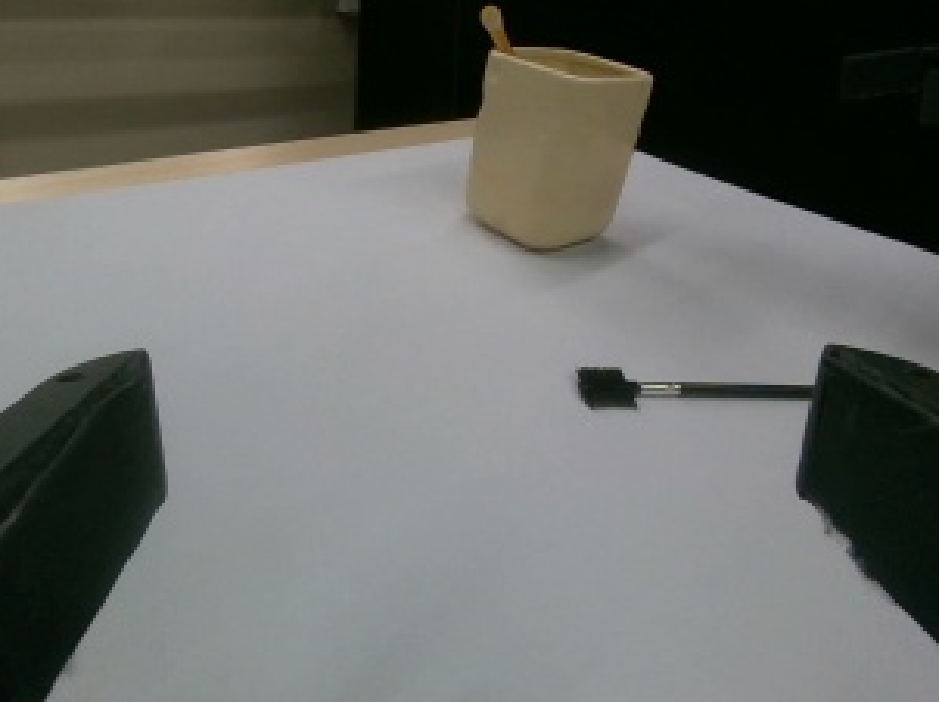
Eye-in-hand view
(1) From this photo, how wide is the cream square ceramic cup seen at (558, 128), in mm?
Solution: About 98 mm
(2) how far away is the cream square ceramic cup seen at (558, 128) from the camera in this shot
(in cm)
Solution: About 38.5 cm
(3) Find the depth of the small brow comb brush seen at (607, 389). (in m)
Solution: About 0.306 m
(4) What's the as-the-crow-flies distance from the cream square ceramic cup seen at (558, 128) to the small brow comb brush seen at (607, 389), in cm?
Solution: About 16.3 cm
